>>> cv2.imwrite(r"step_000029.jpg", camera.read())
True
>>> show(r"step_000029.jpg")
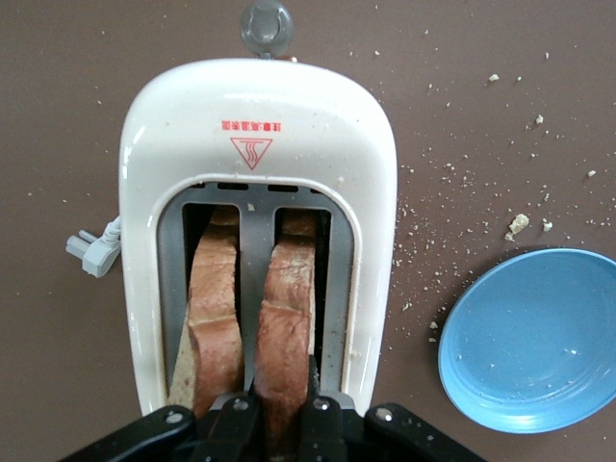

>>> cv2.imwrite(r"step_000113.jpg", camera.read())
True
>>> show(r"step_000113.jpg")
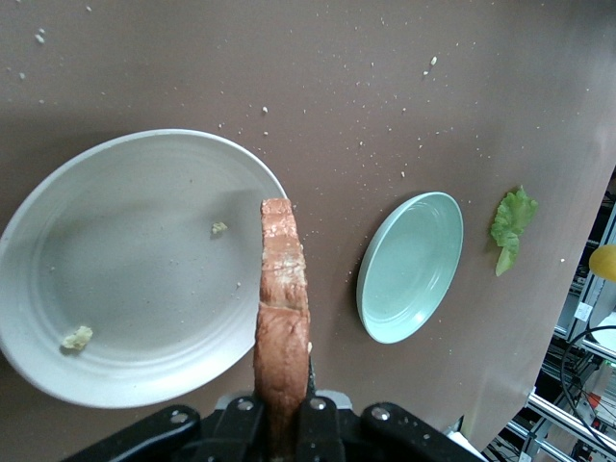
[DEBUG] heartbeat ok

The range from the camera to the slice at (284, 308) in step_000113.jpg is 12.9 cm.
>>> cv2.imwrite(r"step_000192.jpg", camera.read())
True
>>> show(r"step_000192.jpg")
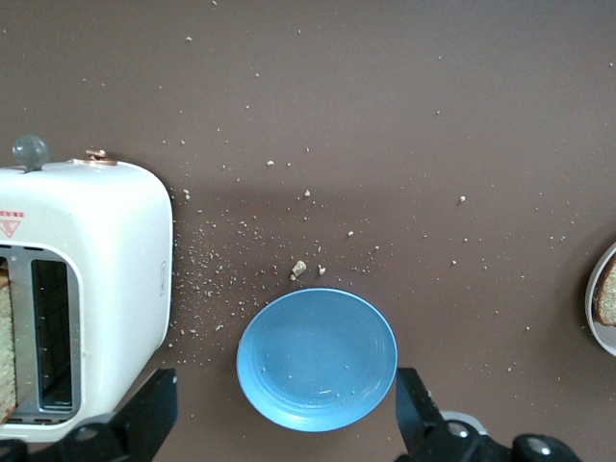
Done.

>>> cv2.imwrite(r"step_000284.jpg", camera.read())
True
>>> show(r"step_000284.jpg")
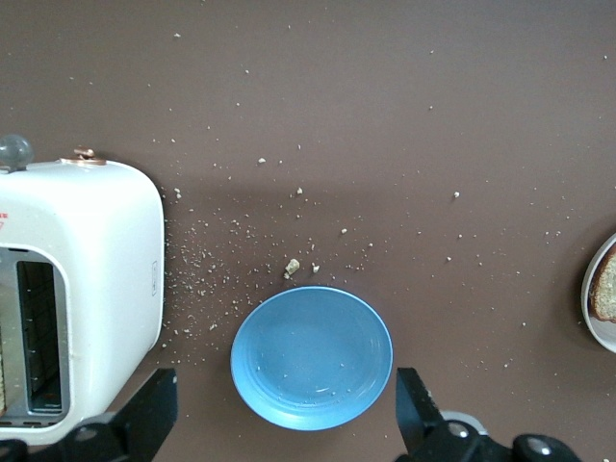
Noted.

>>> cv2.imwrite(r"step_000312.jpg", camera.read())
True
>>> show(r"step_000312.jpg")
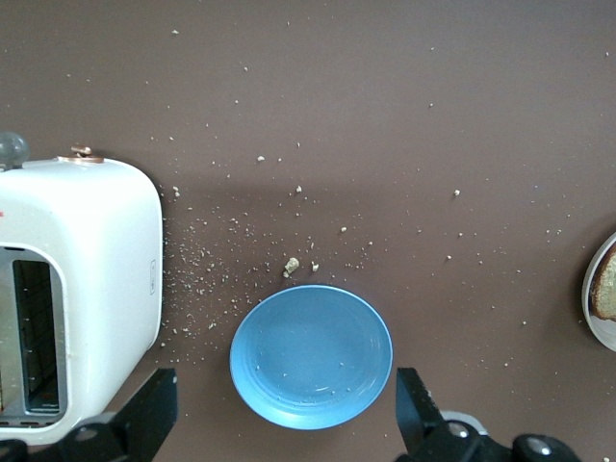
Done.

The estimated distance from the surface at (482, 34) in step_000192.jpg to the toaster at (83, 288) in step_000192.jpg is 45.7 cm.
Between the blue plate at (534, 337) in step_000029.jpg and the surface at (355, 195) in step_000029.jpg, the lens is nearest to the surface at (355, 195) in step_000029.jpg.
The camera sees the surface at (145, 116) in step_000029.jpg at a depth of 15.0 cm.
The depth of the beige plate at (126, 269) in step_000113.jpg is 24.8 cm.
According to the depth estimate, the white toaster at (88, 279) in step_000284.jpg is 27.1 cm from the camera.
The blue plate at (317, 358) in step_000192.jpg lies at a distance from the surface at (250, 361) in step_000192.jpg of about 8.5 cm.
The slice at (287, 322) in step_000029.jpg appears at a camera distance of 13.0 cm.
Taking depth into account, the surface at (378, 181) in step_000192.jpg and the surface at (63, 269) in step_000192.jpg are 32.3 cm apart.
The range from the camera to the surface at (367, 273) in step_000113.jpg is 40.6 cm.
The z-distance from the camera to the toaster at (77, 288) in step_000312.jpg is 26.8 cm.
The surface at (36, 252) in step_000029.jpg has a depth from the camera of 33.1 cm.
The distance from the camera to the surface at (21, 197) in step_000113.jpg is 20.3 cm.
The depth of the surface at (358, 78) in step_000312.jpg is 39.9 cm.
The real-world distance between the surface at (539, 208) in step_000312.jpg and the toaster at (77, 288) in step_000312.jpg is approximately 48.7 cm.
